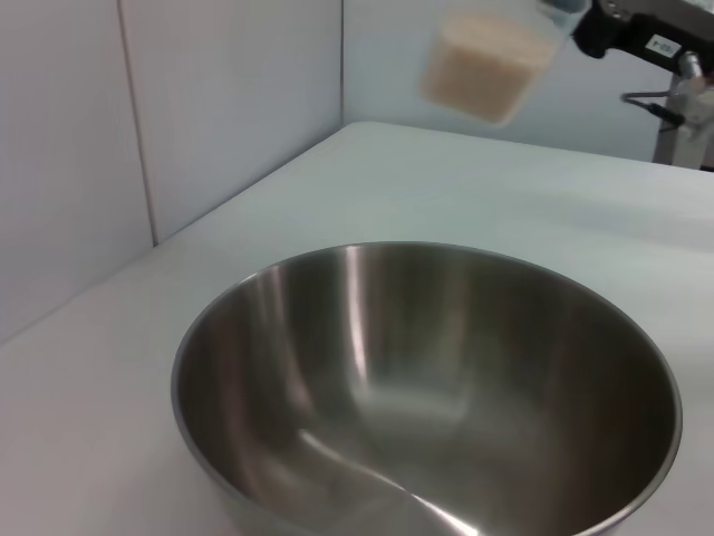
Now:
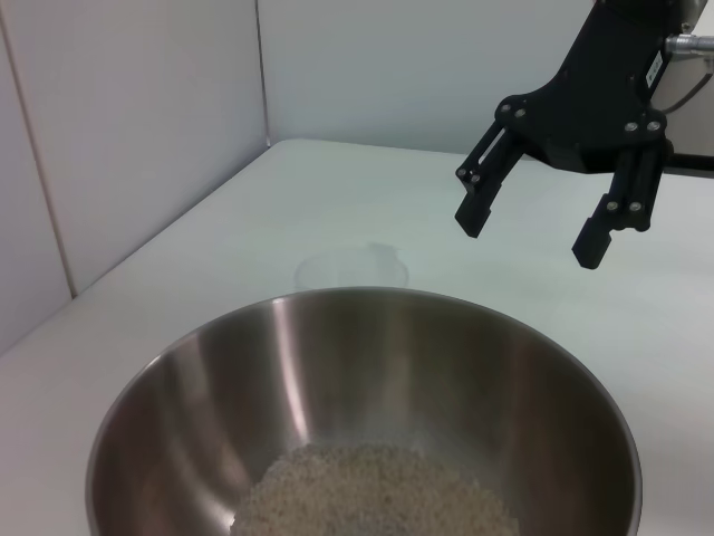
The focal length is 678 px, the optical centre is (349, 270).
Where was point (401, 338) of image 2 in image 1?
[460, 294]
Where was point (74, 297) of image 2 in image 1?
[155, 245]
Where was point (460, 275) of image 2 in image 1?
[518, 255]
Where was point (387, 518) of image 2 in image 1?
[434, 451]
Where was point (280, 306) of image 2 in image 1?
[352, 253]
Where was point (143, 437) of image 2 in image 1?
[228, 346]
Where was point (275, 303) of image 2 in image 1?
[348, 249]
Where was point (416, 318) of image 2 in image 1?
[476, 276]
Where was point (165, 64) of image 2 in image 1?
[258, 38]
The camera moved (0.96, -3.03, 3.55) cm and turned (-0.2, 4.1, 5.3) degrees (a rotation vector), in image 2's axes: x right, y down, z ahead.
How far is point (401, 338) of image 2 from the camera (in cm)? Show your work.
Same point in image 1: (460, 294)
Lens distortion: small
Without the rotation = (460, 294) rotated by (0.2, -4.1, -5.3) degrees = (412, 283)
Parallax in y = 283 - 338 = -55 px
Pixels from centre = 283 - 270 = 13 px
Depth = (focal length · move down - pixels from centre · move ahead) / parallax = (678 · (-3.03) - 13 · 3.55) / (-55) = (-2054.34 - 46.15) / (-55) = -2100.49 / (-55) = 38.2 cm
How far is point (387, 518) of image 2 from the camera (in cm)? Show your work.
Same point in image 1: (434, 451)
Lens distortion: small
Without the rotation = (434, 451) rotated by (0.2, -4.1, -5.3) degrees = (401, 441)
Parallax in y = 441 - 518 = -77 px
Pixels from centre = 441 - 270 = 171 px
Depth = (focal length · move down - pixels from centre · move ahead) / parallax = (678 · (-3.03) - 171 · 3.55) / (-77) = (-2054.34 - 607.05) / (-77) = -2661.39 / (-77) = 34.6 cm
